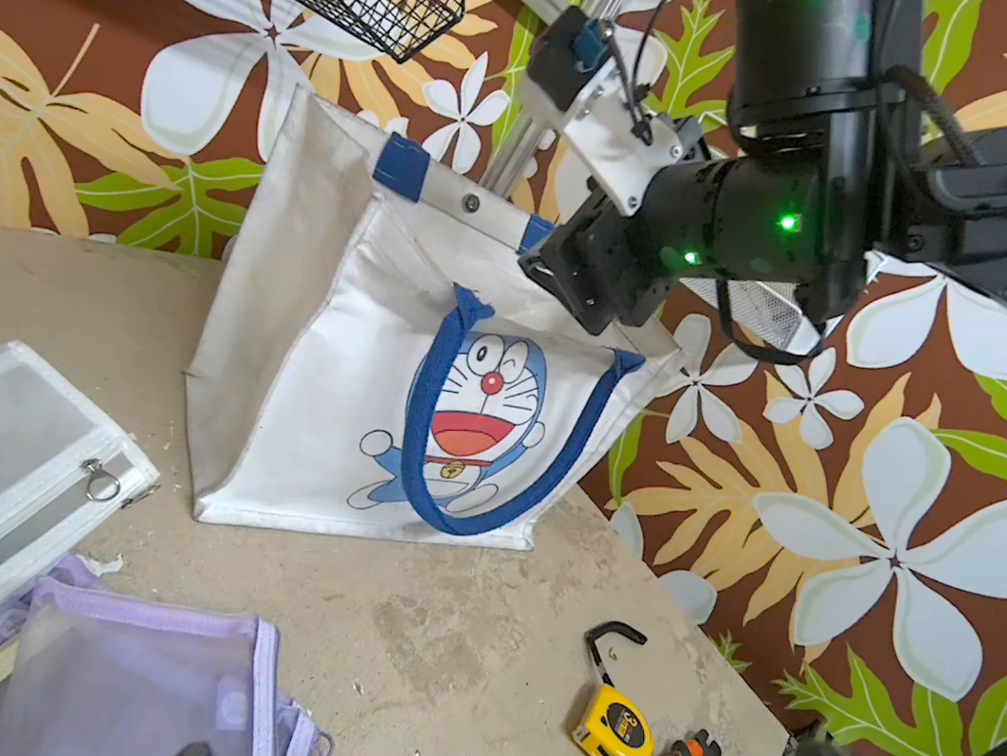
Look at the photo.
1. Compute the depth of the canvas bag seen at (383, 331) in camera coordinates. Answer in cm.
about 39.5 centimeters
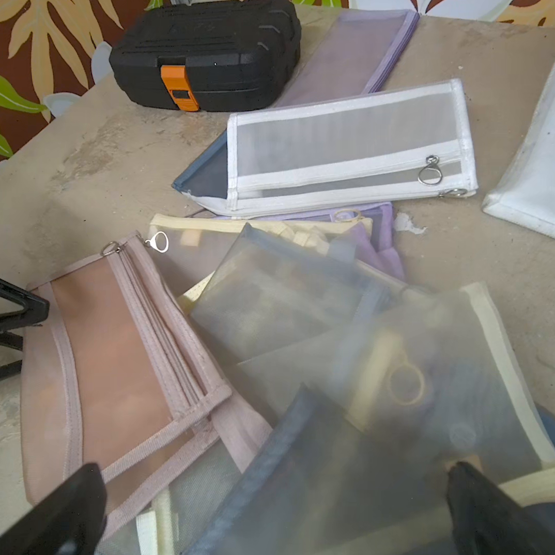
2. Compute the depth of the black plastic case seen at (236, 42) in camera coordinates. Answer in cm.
about 40.7 centimeters
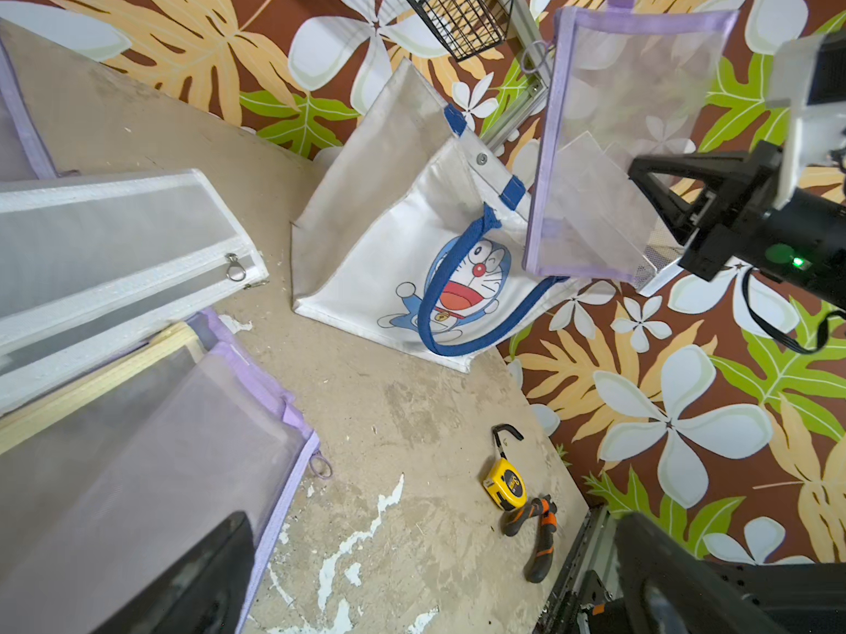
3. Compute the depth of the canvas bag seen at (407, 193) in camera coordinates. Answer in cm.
about 34.1 centimeters
